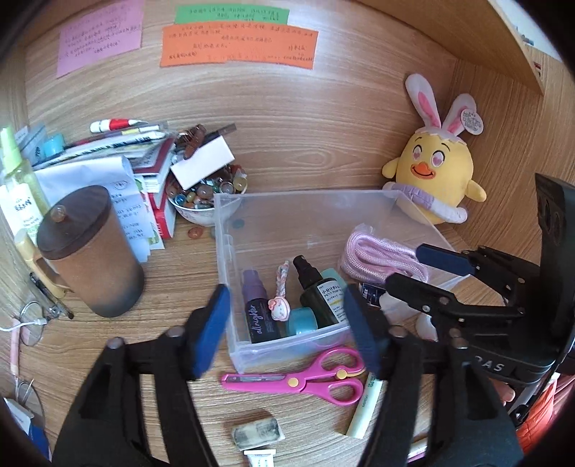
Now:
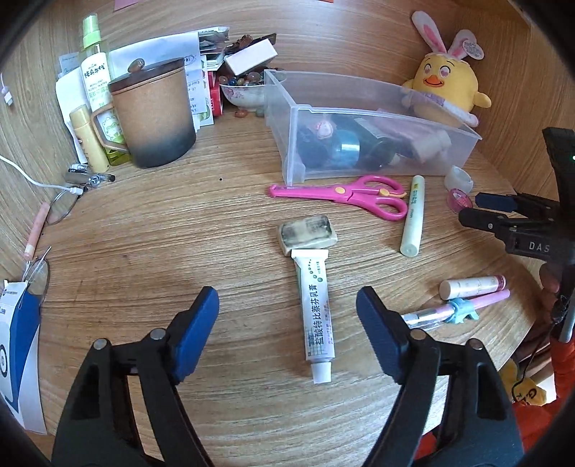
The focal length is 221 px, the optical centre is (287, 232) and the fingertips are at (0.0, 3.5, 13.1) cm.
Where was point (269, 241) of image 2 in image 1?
[225, 433]
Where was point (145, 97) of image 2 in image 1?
[77, 267]
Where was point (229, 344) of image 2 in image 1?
out of view
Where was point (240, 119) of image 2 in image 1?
[195, 242]
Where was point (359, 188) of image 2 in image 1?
[314, 375]
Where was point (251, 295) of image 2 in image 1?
out of view
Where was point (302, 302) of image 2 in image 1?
out of view
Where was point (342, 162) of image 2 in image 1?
[298, 341]
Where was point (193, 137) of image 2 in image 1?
[142, 279]
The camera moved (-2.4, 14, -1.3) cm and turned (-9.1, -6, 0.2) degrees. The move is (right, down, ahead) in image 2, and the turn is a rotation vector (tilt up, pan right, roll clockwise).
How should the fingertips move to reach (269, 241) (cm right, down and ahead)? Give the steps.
Same point in image 1: (225, 433)
Lens distortion: too large to triangulate
Estimated depth ~ 16.2 cm
Right of the camera = (x - centre x) * depth / focal length = (269 - 287) * 16.2 / 221 = -1.3 cm
Down from the camera = (y - centre y) * depth / focal length = (241 - 232) * 16.2 / 221 = 0.7 cm
Offset = (right, down, depth) - fingertips = (-1.3, 0.7, 16.2) - (0.0, 3.5, 13.1) = (-1.3, -2.8, 3.1) cm
If I closed now, would that point be between the fingertips? no
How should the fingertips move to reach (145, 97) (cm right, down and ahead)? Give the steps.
Same point in image 1: (77, 267)
Lens distortion: too large to triangulate
Estimated depth ~ 15.0 cm
Right of the camera ~ -13.6 cm
Down from the camera ~ -13.0 cm
Offset = (right, down, depth) - fingertips = (-13.6, -13.0, 15.0) - (0.0, 3.5, 13.1) = (-13.6, -16.5, 1.9) cm
If I closed now, would that point be between the fingertips? no
